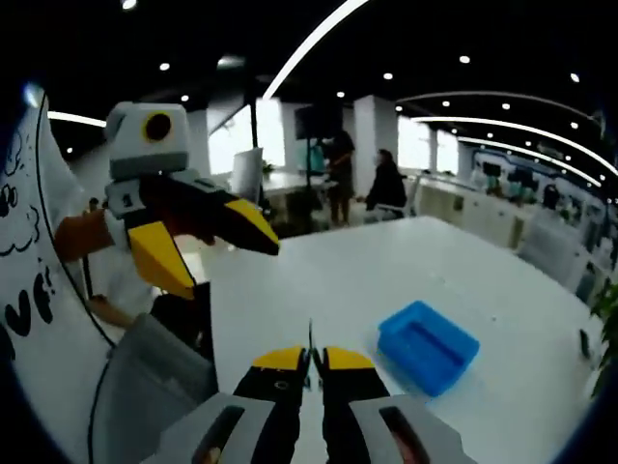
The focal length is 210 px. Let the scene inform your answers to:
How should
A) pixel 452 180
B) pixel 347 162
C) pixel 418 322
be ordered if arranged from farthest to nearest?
1. pixel 452 180
2. pixel 347 162
3. pixel 418 322

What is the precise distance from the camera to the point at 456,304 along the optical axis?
1.351 ft

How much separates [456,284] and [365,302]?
0.974ft

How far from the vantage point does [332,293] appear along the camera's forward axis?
0.495 metres

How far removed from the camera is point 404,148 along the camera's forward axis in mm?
4375

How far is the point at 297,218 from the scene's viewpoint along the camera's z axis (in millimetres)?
2829

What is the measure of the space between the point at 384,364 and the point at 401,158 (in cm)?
524.3

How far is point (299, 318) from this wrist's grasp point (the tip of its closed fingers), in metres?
0.309

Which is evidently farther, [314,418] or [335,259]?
[335,259]

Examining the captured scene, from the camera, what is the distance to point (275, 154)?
13.040ft

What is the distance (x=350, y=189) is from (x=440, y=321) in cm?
251.8

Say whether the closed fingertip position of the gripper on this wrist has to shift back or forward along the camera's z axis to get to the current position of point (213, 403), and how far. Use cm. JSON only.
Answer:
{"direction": "back", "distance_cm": 7.9}

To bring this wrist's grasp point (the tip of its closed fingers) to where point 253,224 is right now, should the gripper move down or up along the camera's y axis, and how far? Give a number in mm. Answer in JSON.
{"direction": "up", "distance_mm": 79}

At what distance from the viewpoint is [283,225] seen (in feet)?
9.417

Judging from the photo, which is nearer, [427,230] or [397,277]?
[397,277]

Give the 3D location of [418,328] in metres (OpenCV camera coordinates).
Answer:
(0.223, 0.171, 0.361)

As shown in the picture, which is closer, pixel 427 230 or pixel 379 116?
pixel 427 230

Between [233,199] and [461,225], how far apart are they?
9.700 feet

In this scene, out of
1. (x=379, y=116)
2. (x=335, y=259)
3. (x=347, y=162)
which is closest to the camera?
(x=335, y=259)

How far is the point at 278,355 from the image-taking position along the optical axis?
90 mm

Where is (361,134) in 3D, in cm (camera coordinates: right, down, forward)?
(99.4, -221.1, 356.6)

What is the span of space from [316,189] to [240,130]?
8.626 feet

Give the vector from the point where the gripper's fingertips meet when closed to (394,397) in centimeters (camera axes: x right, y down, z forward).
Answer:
(2.5, -0.9, -7.3)

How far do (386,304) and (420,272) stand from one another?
0.664 feet

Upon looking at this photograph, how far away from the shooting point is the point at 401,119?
13.176ft

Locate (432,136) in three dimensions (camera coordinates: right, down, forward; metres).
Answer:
(3.442, -3.120, 4.503)

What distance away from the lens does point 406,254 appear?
2.173 feet
